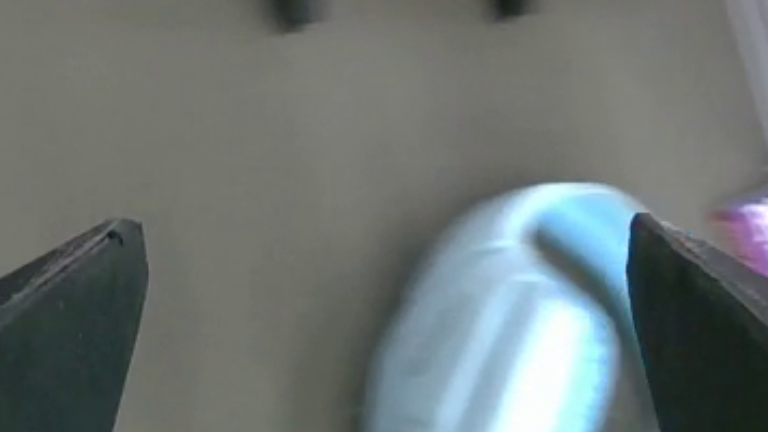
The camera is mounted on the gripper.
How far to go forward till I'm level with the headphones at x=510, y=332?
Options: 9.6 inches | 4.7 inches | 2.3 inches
2.3 inches
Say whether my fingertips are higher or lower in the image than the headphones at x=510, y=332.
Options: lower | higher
higher
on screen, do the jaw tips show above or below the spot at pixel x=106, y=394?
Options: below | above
above
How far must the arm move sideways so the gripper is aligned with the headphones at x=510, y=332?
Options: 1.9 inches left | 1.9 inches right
1.9 inches right
